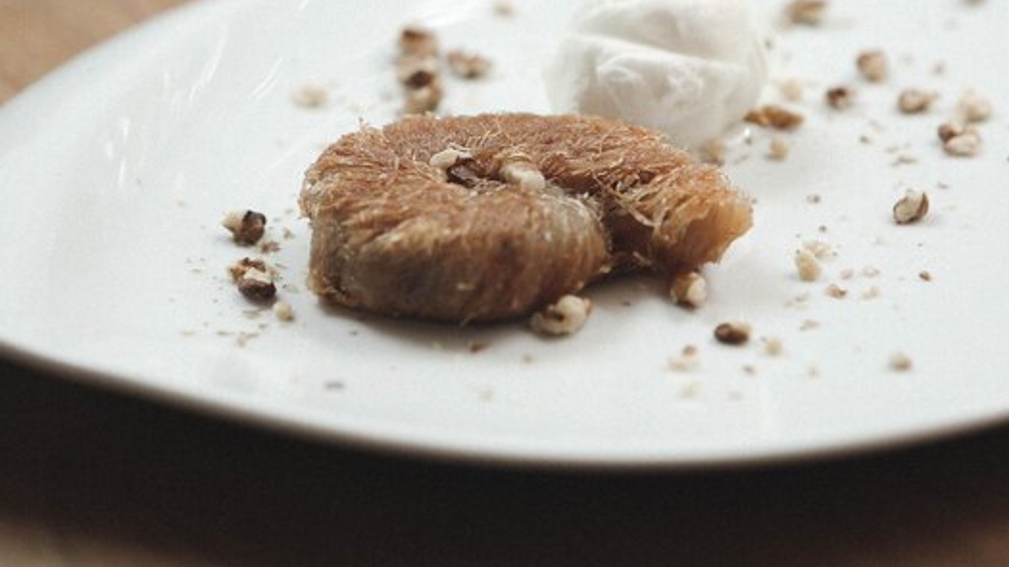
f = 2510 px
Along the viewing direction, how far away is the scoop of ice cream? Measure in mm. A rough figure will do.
577
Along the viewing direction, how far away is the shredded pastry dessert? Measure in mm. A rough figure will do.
495
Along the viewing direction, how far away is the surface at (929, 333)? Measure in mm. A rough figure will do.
491
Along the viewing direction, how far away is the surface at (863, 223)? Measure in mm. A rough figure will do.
540
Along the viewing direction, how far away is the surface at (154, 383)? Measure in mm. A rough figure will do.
459
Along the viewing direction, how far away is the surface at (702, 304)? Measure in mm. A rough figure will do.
506
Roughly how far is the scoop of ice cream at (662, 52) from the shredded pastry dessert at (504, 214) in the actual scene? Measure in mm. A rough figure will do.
96
